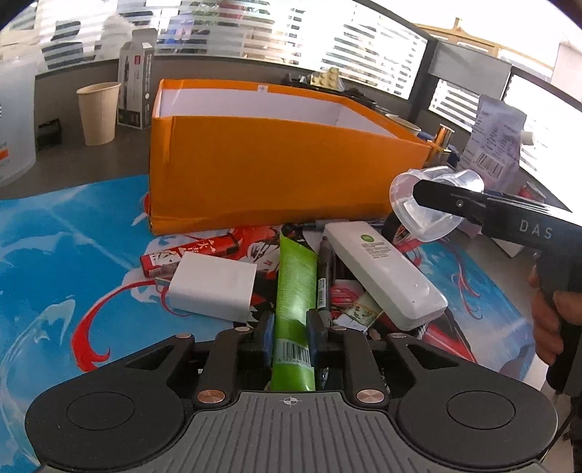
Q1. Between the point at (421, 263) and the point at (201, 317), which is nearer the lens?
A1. The point at (201, 317).

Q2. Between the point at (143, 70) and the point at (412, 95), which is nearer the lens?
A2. The point at (143, 70).

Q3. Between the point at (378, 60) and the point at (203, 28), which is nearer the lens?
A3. The point at (203, 28).

